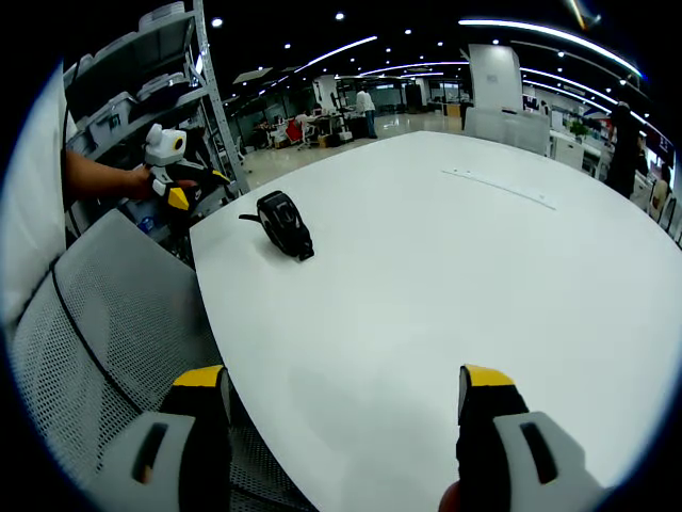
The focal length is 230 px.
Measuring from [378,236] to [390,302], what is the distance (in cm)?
12.6

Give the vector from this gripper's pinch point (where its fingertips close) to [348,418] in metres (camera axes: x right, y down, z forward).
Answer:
(-0.001, 0.063, 0.025)

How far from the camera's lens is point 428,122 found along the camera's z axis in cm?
440.6

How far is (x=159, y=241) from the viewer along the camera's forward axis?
0.850 metres

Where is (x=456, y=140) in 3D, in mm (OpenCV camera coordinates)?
(483, -535, 783)

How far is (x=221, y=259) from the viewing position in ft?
1.198

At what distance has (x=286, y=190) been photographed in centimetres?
56.6

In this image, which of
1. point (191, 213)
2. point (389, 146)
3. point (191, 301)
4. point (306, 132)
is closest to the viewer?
point (191, 301)

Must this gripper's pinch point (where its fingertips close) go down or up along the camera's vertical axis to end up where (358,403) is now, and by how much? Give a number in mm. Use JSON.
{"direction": "down", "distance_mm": 53}

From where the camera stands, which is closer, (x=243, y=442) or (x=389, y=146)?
(x=243, y=442)

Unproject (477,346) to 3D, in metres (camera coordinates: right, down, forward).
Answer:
(0.124, 0.077, 0.174)

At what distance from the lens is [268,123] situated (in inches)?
203.24

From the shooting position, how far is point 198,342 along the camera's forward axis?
0.235 m

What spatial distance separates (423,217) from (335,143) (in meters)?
4.538

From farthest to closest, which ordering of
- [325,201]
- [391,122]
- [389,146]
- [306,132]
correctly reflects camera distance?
[391,122] > [306,132] > [389,146] > [325,201]

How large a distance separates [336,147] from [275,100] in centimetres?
303.5

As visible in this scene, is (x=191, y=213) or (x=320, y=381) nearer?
(x=320, y=381)

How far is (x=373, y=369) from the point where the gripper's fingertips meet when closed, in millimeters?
67

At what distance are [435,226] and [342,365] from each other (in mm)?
246

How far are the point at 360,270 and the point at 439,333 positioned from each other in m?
0.126

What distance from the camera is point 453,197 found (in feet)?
1.271

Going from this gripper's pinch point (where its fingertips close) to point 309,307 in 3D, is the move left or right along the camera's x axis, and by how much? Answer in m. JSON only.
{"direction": "left", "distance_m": 0.044}

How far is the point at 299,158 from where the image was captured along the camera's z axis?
3831mm

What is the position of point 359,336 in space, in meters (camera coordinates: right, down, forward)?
(0.014, 0.071, 0.211)

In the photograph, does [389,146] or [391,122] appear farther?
[391,122]

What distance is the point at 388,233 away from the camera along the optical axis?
1.087ft

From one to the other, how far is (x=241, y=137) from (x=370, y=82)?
3960 millimetres
